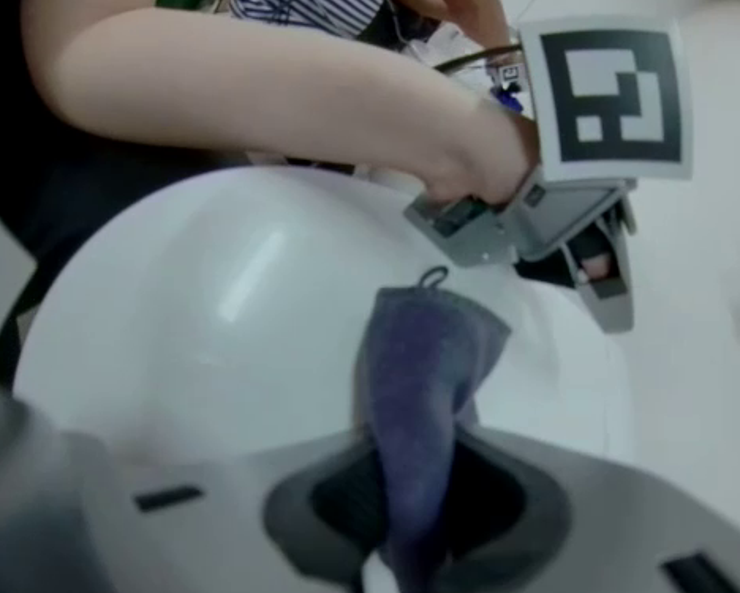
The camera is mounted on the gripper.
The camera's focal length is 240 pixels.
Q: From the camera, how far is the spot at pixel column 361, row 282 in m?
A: 0.126 metres
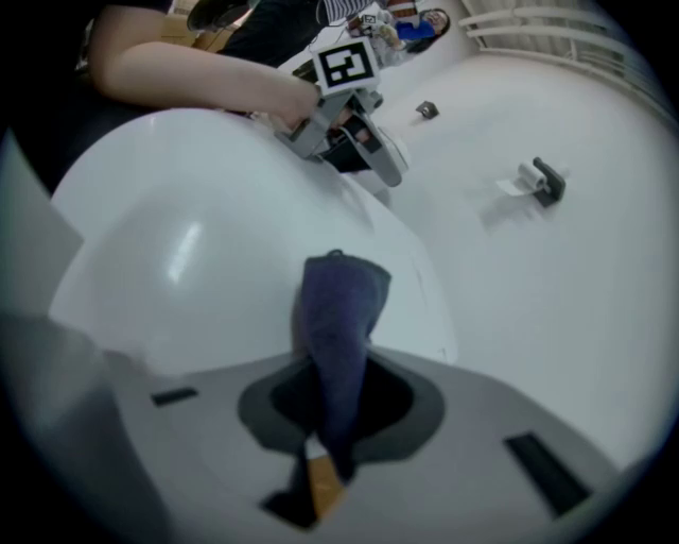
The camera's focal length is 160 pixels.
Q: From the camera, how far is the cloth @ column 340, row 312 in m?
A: 0.089 metres
